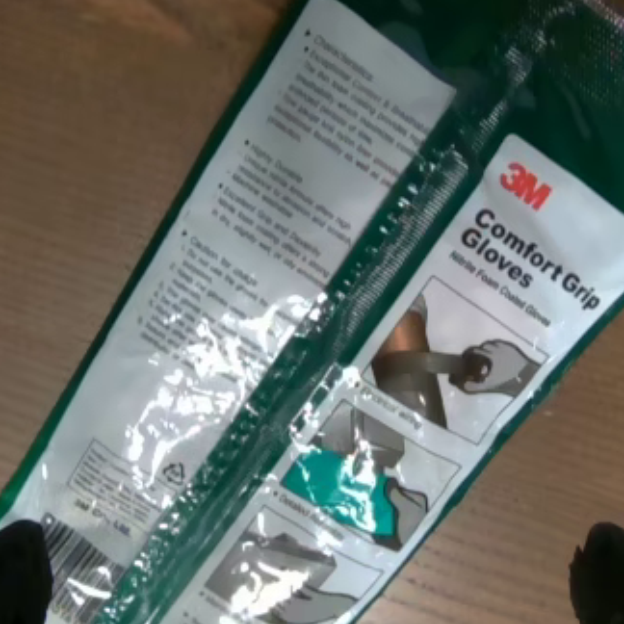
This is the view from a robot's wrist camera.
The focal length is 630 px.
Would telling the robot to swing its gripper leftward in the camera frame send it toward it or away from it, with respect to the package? Away from it.
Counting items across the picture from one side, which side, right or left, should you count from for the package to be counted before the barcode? Right.
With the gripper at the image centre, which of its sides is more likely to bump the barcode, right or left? Left.
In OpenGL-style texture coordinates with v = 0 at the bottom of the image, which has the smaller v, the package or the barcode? The barcode.
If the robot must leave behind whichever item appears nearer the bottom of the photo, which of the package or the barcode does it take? The package.
